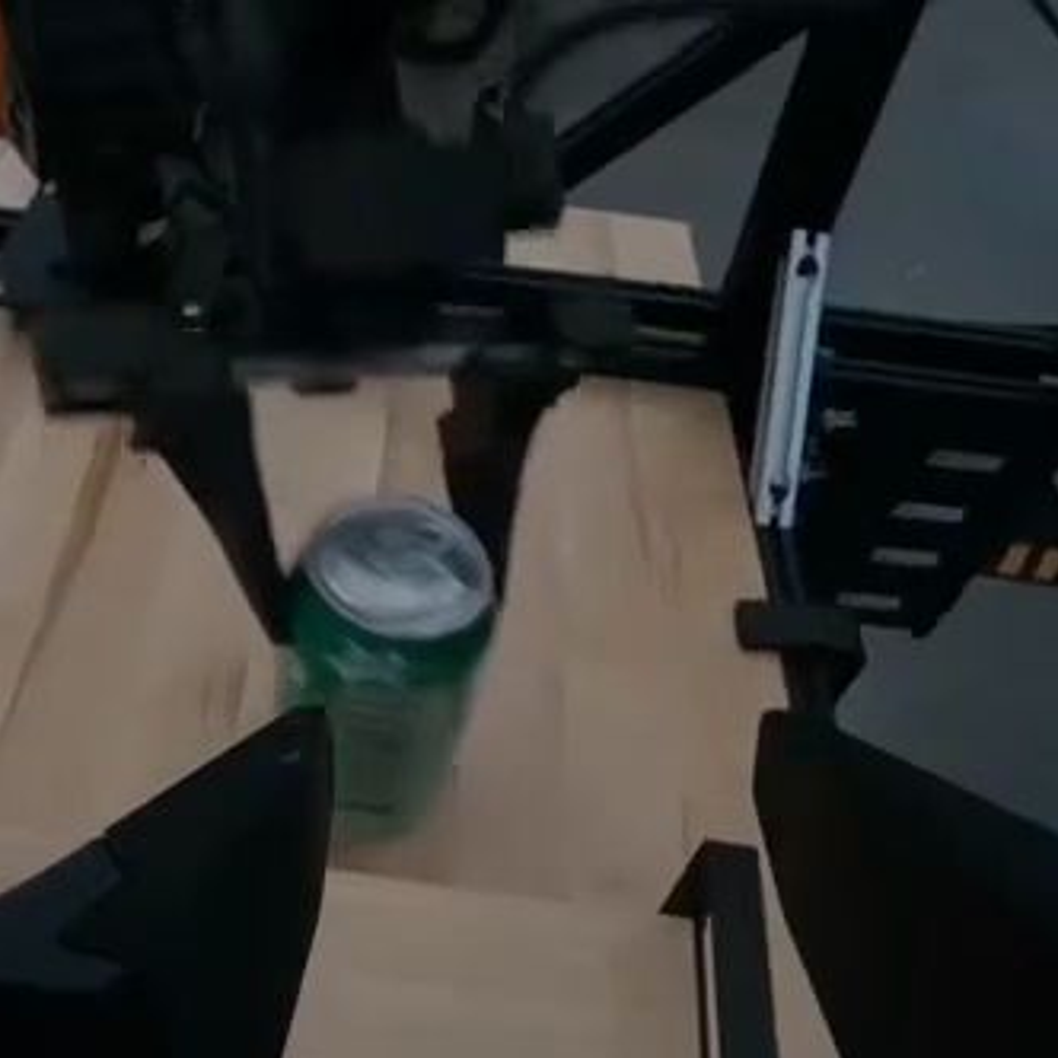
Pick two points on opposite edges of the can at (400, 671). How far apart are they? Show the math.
Actual span ≈ 5.5 cm
Edge pixels: (284, 657), (474, 680)
Span in pixels = sqrt((474 - 284)^2 + (680 - 657)^2) = 191 px
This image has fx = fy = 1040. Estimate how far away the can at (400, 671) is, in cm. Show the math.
Distance = focal length * actual span / span in pixels = 1040 * 5.5 / 191 = 29.9 cm
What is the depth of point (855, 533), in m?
0.668
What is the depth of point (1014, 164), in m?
2.586
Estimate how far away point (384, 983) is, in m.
0.220
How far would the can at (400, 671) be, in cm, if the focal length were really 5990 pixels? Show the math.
Distance = focal length * actual span / span in pixels = 5990 * 5.5 / 191 = 172.5 cm
